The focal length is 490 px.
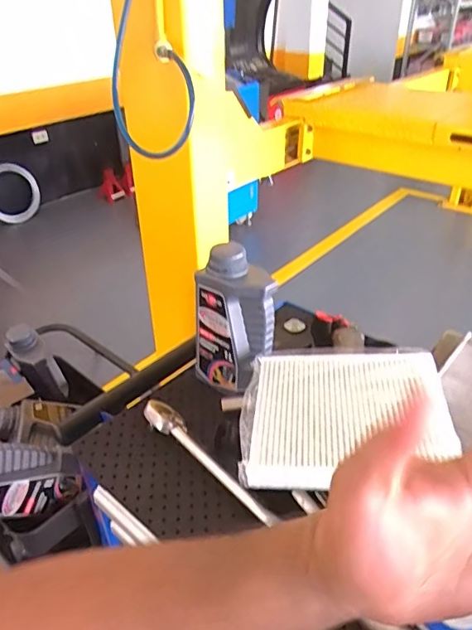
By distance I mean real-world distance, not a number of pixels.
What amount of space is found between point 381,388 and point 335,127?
1.15 metres

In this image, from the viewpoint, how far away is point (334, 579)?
0.23m

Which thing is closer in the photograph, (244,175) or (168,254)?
(244,175)

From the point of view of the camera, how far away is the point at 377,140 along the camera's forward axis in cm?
144.1

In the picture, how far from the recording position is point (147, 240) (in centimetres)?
179.9

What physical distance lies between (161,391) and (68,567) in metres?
0.41

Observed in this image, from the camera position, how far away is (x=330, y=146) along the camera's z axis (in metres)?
1.55

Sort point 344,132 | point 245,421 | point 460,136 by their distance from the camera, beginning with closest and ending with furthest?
point 245,421
point 460,136
point 344,132

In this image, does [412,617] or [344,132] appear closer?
[412,617]

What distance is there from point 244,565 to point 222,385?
1.450 ft

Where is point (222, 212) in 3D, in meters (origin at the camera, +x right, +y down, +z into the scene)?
(-0.038, -0.283, 1.364)

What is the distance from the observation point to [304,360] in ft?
2.03

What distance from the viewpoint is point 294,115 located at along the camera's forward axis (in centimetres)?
151.0

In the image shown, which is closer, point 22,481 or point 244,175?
point 22,481

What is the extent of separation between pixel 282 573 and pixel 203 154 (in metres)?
1.06

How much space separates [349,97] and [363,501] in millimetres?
1642

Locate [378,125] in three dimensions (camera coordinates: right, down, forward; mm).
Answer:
(402, -536, 1394)

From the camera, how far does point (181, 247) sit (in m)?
1.87

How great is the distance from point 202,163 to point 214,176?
63 mm

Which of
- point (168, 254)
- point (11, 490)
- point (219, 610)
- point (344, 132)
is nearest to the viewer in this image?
point (219, 610)

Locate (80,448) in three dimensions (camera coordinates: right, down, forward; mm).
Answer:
(-195, 168, 618)

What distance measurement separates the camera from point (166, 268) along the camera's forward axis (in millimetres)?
1930

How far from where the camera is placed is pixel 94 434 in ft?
2.10
